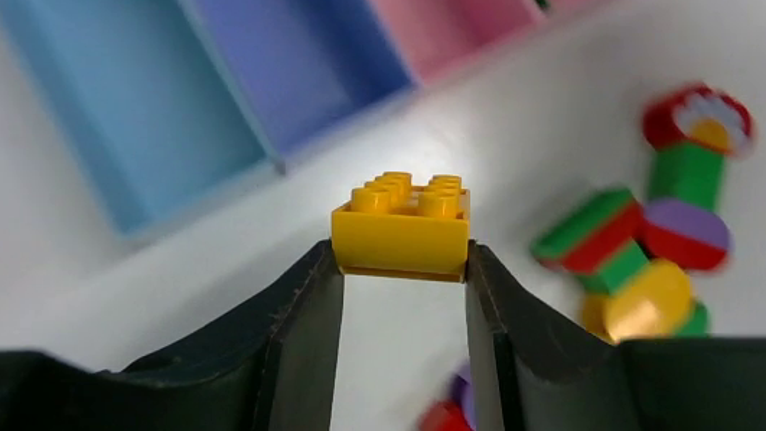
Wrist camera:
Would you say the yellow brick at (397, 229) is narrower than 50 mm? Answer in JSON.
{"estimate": true}

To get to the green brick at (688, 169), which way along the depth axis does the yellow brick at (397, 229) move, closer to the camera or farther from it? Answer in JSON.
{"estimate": "farther"}

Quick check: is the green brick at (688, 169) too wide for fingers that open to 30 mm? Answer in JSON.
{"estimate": true}

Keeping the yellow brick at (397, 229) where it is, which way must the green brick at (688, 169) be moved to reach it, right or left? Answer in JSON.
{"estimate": "left"}

